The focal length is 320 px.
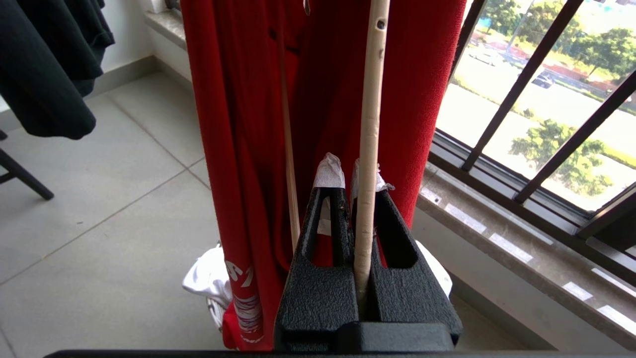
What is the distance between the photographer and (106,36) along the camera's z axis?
0.59 metres

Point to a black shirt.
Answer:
(45, 65)
